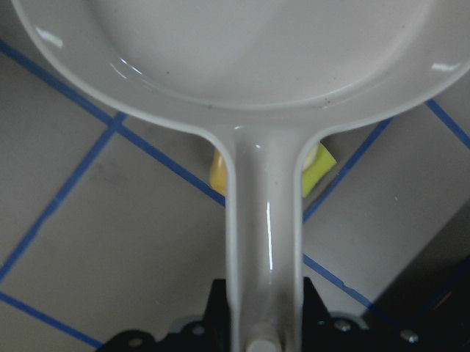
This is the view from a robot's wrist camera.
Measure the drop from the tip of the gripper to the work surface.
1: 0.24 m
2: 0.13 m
1
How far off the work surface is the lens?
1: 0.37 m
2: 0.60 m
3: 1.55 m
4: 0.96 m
1
